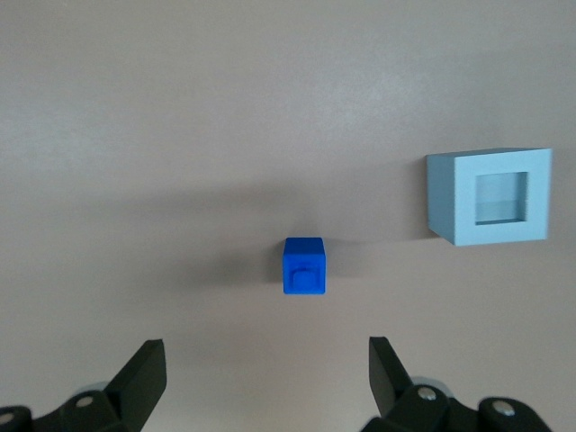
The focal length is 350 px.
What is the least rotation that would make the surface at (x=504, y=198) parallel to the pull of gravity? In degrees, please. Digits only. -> 87
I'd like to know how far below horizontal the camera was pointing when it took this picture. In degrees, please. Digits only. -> 78
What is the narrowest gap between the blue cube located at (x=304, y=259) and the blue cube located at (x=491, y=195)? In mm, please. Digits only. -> 124
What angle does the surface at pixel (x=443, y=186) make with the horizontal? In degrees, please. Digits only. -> 88
